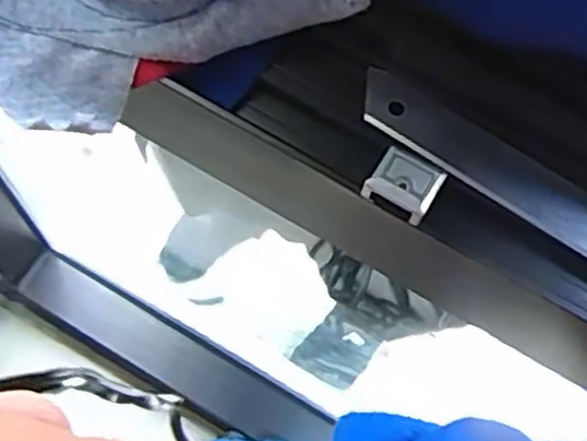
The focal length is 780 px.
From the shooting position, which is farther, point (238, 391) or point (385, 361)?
point (385, 361)

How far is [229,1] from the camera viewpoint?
23.0cm

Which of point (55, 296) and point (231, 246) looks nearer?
point (55, 296)

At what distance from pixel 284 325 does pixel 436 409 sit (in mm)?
270

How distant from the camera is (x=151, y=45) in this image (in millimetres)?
235

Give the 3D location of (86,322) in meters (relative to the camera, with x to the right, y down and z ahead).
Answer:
(-0.277, 0.137, 1.049)

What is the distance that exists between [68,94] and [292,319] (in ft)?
3.358

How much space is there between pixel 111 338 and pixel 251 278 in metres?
0.297

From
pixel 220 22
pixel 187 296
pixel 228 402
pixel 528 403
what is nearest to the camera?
pixel 220 22

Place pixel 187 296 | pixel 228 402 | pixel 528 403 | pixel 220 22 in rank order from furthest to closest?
1. pixel 187 296
2. pixel 528 403
3. pixel 228 402
4. pixel 220 22

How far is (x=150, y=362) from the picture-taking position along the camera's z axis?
103.0cm

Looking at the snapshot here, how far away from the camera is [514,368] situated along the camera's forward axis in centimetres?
114.4

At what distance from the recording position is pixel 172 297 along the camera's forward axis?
1.246 m

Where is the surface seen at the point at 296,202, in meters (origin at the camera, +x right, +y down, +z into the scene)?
(0.001, -0.007, 0.312)

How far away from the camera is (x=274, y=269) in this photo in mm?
1282

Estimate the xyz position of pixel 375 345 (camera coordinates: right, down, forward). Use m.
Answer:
(0.128, 0.194, 1.209)

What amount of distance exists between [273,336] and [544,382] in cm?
41.4

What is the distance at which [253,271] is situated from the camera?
1280 millimetres

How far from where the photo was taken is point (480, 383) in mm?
1162

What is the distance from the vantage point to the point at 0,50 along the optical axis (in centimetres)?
24.1

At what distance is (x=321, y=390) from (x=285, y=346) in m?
0.088

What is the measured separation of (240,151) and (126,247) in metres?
0.966

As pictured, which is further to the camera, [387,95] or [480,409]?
[480,409]
